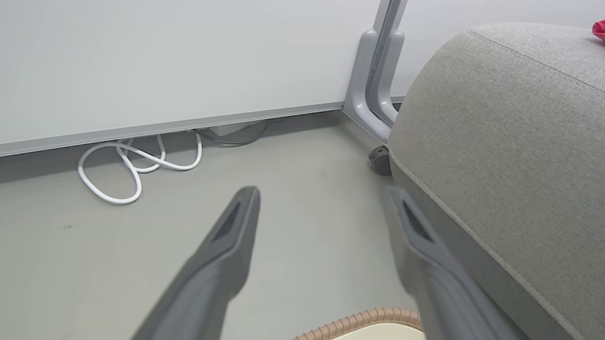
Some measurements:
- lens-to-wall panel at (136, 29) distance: 47 cm
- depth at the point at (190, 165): 61 cm
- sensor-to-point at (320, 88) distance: 70 cm
